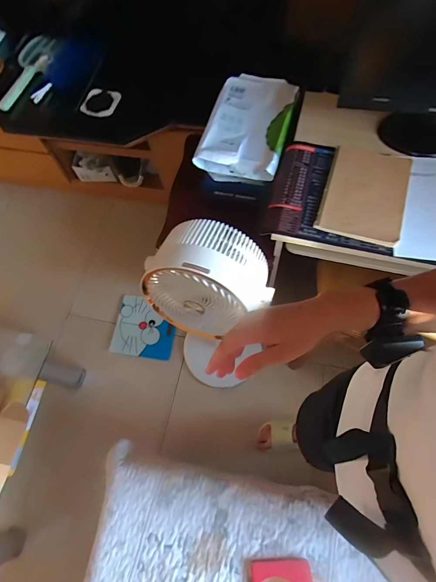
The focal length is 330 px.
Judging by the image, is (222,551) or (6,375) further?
(6,375)

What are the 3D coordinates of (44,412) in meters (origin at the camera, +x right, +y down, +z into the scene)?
(-0.677, 0.475, 1.281)

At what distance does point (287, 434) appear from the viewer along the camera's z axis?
1225mm

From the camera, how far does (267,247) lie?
938mm

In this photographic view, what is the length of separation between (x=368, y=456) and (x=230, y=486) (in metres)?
0.648

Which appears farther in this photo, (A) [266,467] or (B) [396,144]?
(A) [266,467]

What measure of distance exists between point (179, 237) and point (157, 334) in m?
0.753

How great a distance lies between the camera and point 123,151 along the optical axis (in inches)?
55.17

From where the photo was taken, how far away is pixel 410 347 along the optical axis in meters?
0.385

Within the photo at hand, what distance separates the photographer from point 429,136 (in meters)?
0.816

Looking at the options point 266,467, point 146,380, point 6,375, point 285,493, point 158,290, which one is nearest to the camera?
point 158,290

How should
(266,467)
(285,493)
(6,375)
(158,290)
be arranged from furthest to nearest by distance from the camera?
(266,467)
(6,375)
(285,493)
(158,290)

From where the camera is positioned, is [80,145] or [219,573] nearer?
[219,573]

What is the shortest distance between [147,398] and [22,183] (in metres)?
1.240

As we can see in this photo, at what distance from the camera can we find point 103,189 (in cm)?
160.3

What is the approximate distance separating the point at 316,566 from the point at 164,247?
857mm

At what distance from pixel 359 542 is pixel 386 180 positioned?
75.4 centimetres

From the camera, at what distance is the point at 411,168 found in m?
0.825

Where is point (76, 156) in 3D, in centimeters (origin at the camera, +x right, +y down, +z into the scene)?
(-64.2, -60.8, 148.7)

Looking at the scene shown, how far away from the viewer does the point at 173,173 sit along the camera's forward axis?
1445 millimetres

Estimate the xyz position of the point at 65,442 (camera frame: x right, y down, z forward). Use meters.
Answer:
(-0.602, 0.595, 1.295)

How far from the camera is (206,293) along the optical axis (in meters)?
0.703

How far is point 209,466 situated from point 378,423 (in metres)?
1.010
